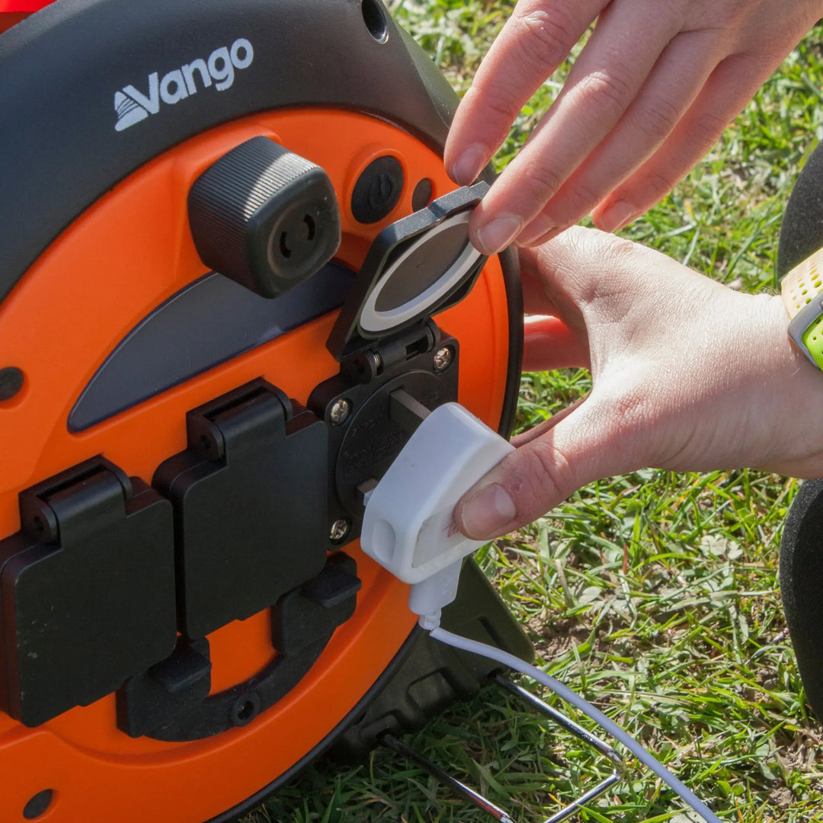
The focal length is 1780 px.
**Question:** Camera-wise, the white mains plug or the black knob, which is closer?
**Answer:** The black knob.

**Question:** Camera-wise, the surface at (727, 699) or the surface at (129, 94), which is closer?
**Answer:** The surface at (129, 94).

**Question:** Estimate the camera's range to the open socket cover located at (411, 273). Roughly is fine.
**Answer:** 0.56 metres.

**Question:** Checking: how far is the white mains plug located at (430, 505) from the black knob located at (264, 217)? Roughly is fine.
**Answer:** 0.12 metres.

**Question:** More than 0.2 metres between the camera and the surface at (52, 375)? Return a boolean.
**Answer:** True

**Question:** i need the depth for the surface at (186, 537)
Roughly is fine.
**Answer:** 0.53 metres.

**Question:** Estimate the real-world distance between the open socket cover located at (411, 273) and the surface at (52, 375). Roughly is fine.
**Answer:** 0.13 metres.

